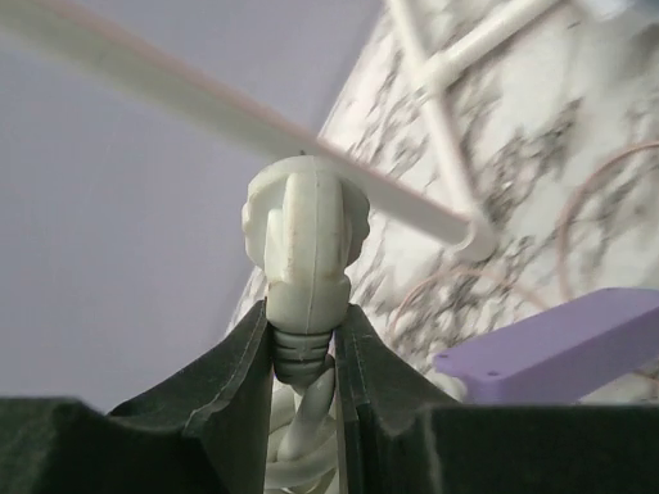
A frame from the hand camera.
Figure out the depth difference between the point at (579, 226) and the closer point at (655, 308)
Answer: 97 millimetres.
Relative to the camera, is the point at (107, 102) farther off than the point at (158, 350)? Reply YES or NO.
Answer: NO.
Along the viewing direction, how far away is the point at (131, 227)?
Answer: 622 millimetres.
The point at (423, 98) — depth?
Answer: 499 millimetres.
Give me the depth of the point at (400, 207).
Answer: 362 millimetres.
Checking: how far is the point at (107, 102) from the point at (655, 308)?
Answer: 544 millimetres.
